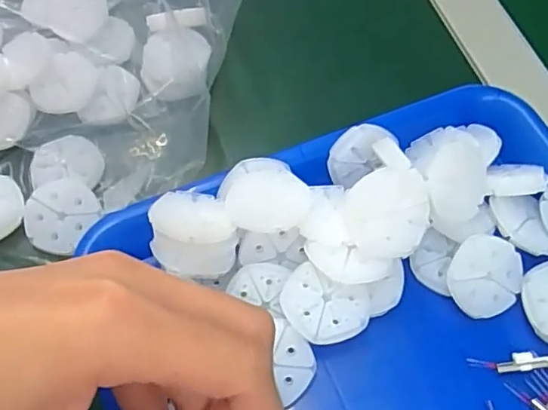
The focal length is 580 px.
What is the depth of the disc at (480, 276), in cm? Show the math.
Edges: (484, 234), (484, 318)
Physical size ≈ 4.0 cm
Size in pixels = 318 − 234 = 84 px
Distance from the camera = focal length × physical size ÷ size in pixels = 580 × 4.0 ÷ 84 = 27.6 cm
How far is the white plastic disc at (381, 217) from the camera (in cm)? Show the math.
Edges: (386, 166), (386, 258)
Physical size ≈ 4.1 cm
Size in pixels = 258 − 166 = 92 px
Distance from the camera = focal length × physical size ÷ size in pixels = 580 × 4.1 ÷ 92 = 25.8 cm
